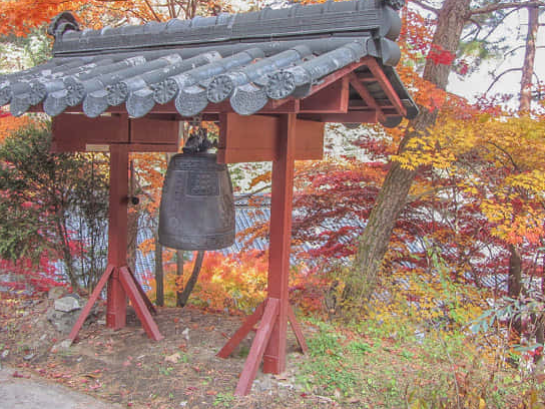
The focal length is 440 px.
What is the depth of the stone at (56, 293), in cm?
545.7
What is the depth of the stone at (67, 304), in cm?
484.4
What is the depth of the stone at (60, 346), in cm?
424.6
